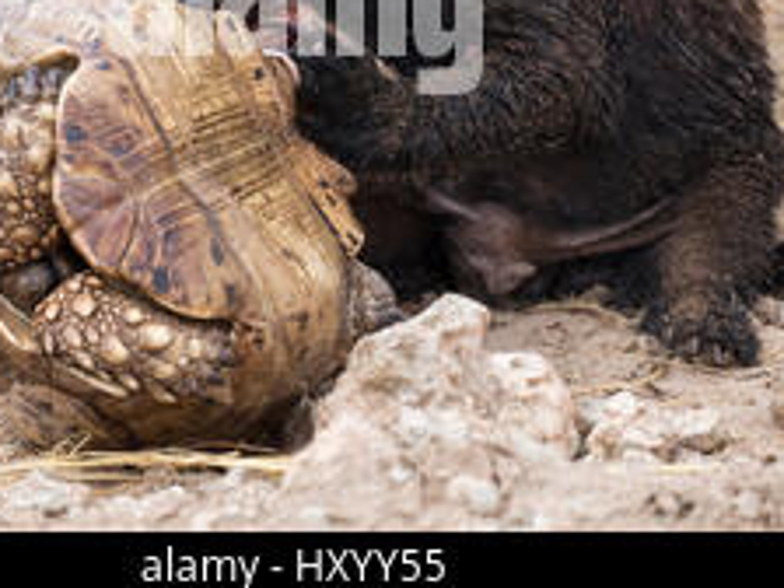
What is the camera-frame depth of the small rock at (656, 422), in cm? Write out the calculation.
Edge pixels: (588, 429), (728, 433)
Actual span across the line of sight ≈ 26.9 cm
Apparent span = √((728 − 588)² + (433 − 429)²) = 140 px
Focal length ≈ 1690 px
Distance from the camera = focal length × actual span ÷ apparent span = 1690 × 26.9 ÷ 140 = 324.7 cm
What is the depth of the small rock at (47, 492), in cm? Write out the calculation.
Edge pixels: (2, 490), (83, 503)
Actual span across the line of sight ≈ 15.2 cm
Apparent span = √((83 − 2)² + (503 − 490)²) = 82 px
Distance from the camera = focal length × actual span ÷ apparent span = 1690 × 15.2 ÷ 82 = 313.3 cm
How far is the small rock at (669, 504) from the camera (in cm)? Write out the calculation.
Edge pixels: (645, 505), (695, 505)
Actual span across the line of sight ≈ 8.6 cm
Apparent span = 695 − 645 = 50 px
Distance from the camera = focal length × actual span ÷ apparent span = 1690 × 8.6 ÷ 50 = 290.7 cm
